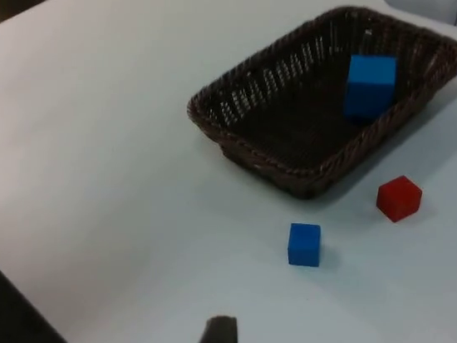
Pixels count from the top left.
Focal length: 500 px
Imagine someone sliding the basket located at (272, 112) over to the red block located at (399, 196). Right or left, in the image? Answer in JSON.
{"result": "right"}

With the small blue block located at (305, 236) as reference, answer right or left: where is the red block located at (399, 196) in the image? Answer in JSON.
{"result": "right"}

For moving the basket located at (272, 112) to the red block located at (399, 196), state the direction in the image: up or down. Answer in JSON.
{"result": "down"}

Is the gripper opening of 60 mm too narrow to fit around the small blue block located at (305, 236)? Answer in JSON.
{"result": false}

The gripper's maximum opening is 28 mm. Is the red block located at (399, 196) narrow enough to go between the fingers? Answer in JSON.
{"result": false}

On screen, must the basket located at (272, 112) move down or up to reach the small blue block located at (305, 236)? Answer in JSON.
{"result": "down"}

